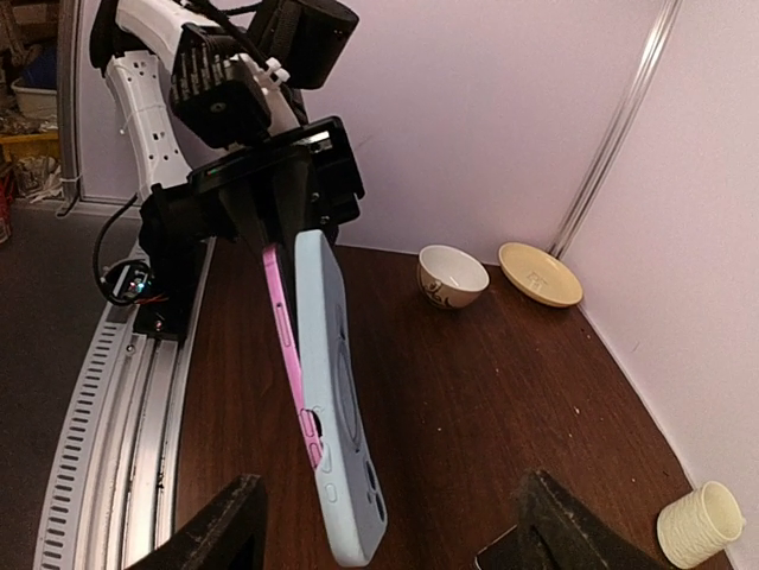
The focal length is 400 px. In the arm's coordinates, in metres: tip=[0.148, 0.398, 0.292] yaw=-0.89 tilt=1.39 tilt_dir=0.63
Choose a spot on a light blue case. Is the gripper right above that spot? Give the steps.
Light blue case: pixel (354, 513)
Spot straight below the gripper: (346, 558)
Gap right in the image ≈ 0.000 m
Gap up in the image ≈ 0.016 m
Image right, in the arm's axes = (cos(yaw), sin(yaw)) = (cos(-0.89), sin(-0.89)) = (0.629, -0.777)
Image up, in the arm's axes = (-sin(yaw), cos(yaw)) = (0.777, 0.629)
Move = gap right × image right + gap up × image up = 0.000 × (0.629, -0.777) + 0.016 × (0.777, 0.629) = (0.012, 0.010) m
Goal = tip + move = (0.148, 0.398) + (0.012, 0.010) = (0.160, 0.408) m
Length of the move = √(0.012² + 0.010²) = 0.016 m
Lined up (within 0.02 m)? 0.016 < 0.02, so yes
